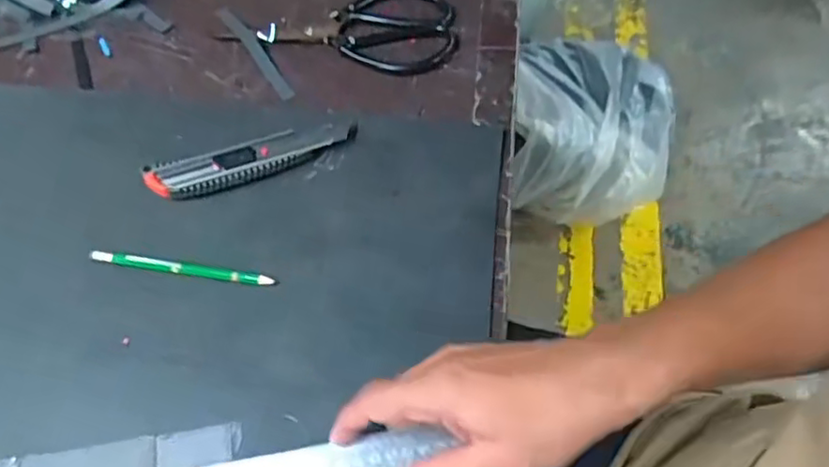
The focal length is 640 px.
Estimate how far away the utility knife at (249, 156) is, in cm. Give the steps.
Edge pixels: (146, 187), (356, 133)
True size across the view: about 17.3 cm
Apparent size = sqrt((356 - 146)^2 + (187 - 133)^2) = 217 px
Distance = focal length * true size / apparent size = 640 * 17.3 / 217 = 51.0 cm
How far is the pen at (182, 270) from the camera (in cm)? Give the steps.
Edge pixels: (89, 254), (277, 283)
True size across the view: about 13.8 cm
Apparent size = sqrt((277 - 89)^2 + (283 - 254)^2) = 190 px
Distance = focal length * true size / apparent size = 640 * 13.8 / 190 = 46.5 cm
